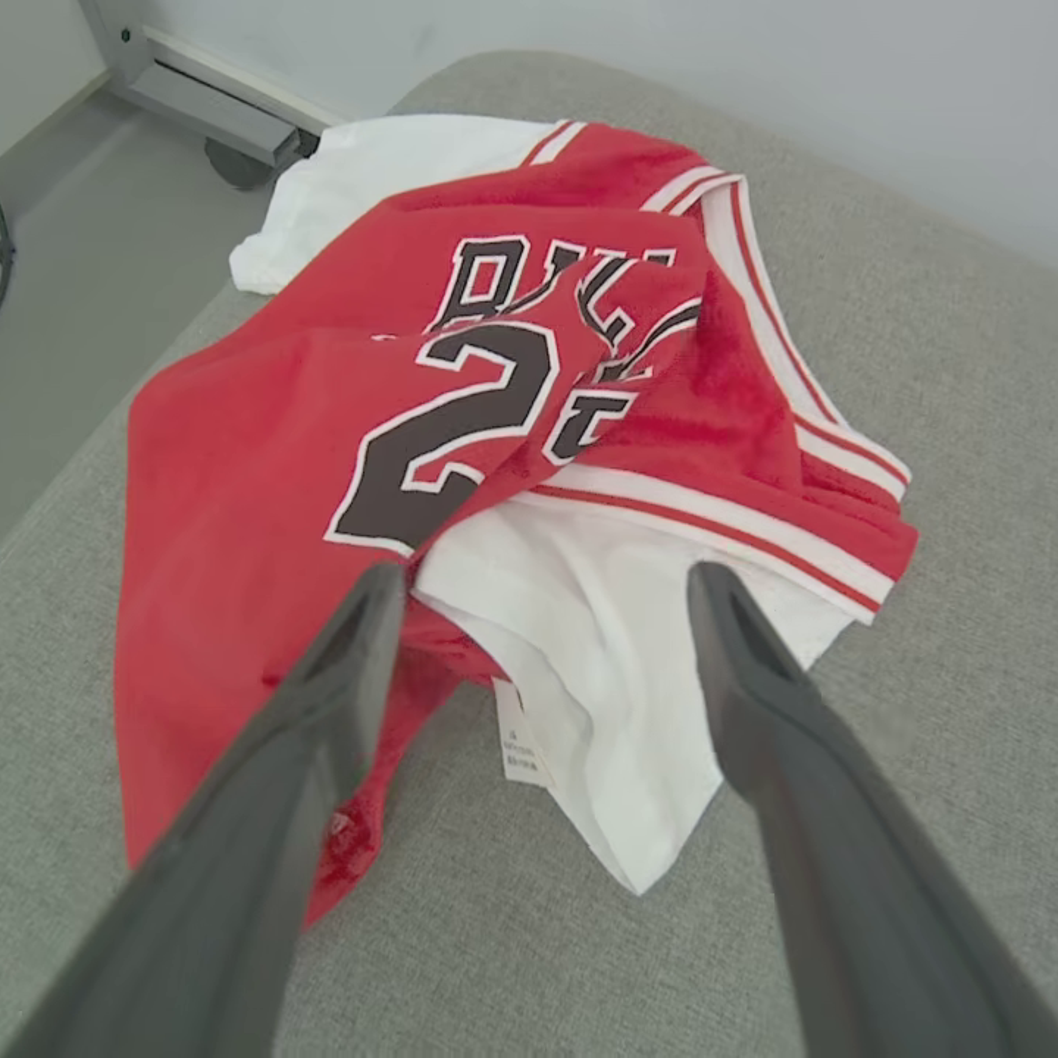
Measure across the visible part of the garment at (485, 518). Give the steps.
Real size ≈ 23.9 cm
Endpoints: (128, 518), (900, 518)
Apparent size = 900 − 128 = 772 px
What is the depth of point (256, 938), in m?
0.063
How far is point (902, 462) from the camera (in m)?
0.260
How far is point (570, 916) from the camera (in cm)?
19.7
